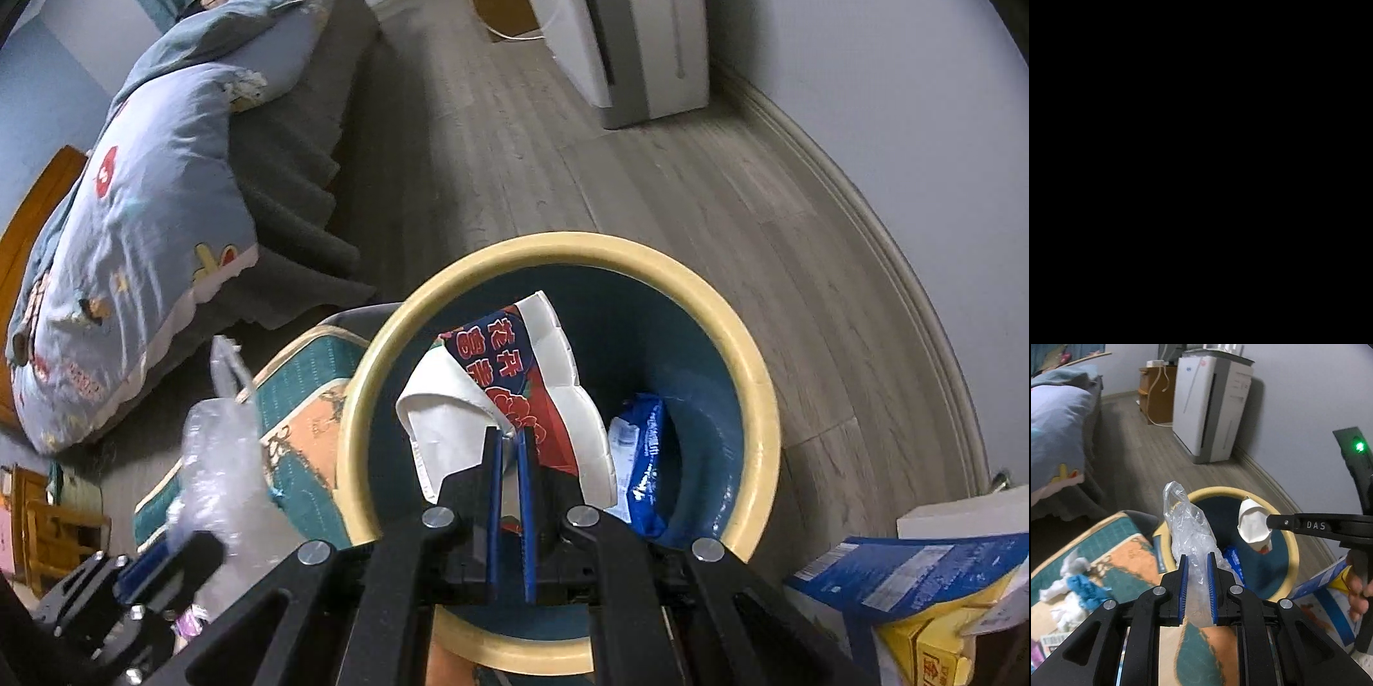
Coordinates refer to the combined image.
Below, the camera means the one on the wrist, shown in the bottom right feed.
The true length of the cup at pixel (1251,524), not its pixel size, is 6.6 centimetres.
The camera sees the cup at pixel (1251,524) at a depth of 20.1 centimetres.
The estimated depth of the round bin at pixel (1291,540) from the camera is 28.6 centimetres.
